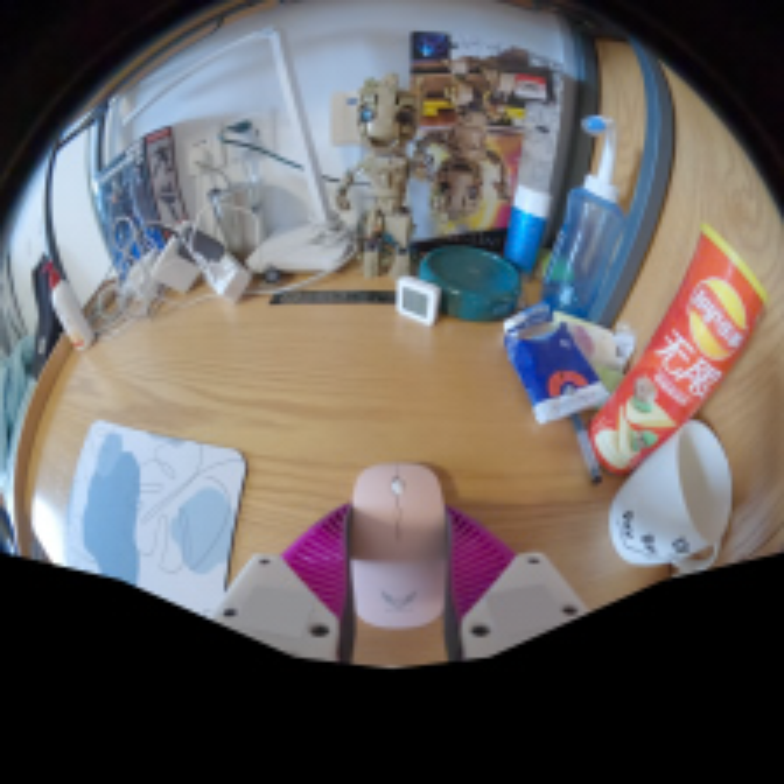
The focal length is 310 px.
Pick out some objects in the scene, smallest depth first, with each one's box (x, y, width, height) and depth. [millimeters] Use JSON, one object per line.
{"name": "blue tissue pack", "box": [504, 304, 105, 120], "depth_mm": 264}
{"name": "blue pump bottle", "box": [542, 116, 84, 202], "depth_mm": 285}
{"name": "white digital clock", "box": [396, 276, 45, 50], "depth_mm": 303}
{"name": "blue spray can", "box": [504, 186, 46, 87], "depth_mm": 313}
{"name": "teal round container", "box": [420, 245, 102, 77], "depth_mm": 316}
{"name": "white power adapter", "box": [182, 228, 70, 73], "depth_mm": 325}
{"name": "white power adapter", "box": [150, 238, 50, 56], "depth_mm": 335}
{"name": "white desk lamp", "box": [122, 28, 232, 245], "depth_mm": 390}

